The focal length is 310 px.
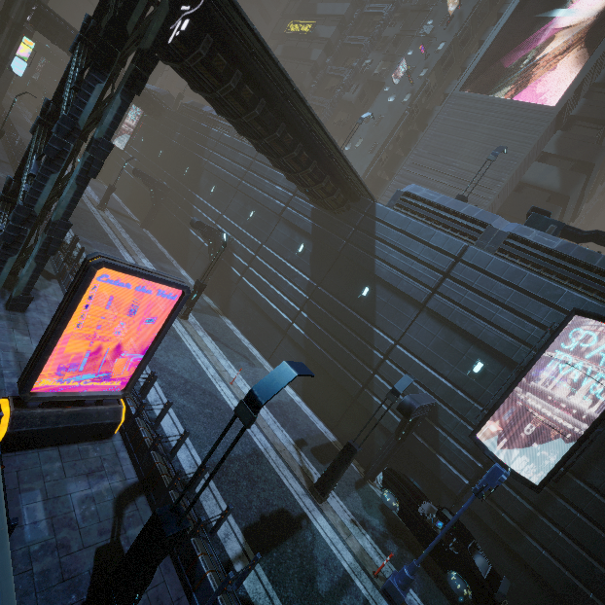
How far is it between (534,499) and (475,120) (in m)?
29.1

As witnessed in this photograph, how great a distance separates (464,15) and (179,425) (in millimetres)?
45189

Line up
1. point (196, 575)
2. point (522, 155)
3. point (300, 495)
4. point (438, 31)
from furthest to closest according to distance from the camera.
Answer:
point (438, 31)
point (522, 155)
point (300, 495)
point (196, 575)

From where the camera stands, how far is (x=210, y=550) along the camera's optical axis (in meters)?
7.52

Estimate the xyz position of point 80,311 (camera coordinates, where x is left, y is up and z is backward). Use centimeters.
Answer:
(870, -35, -1223)

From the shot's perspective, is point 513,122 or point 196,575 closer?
point 196,575

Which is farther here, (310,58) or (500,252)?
(310,58)

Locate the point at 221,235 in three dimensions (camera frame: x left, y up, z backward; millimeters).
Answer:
(6091, 5022, -23364)

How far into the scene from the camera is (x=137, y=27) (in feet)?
35.5

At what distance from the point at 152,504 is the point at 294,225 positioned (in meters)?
17.4

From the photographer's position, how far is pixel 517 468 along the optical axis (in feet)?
40.3

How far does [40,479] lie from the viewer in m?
6.87

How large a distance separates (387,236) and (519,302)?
7115 millimetres

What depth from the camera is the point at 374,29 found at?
38.0 m

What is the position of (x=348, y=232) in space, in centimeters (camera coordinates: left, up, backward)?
(-281, 423, -1882)

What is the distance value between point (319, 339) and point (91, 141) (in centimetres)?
1356

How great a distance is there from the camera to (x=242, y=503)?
31.0 ft

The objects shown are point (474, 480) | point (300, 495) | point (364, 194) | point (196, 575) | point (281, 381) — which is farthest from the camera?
point (364, 194)

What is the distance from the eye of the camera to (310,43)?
39727 millimetres

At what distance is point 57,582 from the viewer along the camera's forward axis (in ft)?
18.5

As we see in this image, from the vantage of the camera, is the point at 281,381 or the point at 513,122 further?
the point at 513,122

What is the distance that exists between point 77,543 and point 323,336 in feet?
44.5

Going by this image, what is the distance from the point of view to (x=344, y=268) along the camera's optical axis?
18675mm
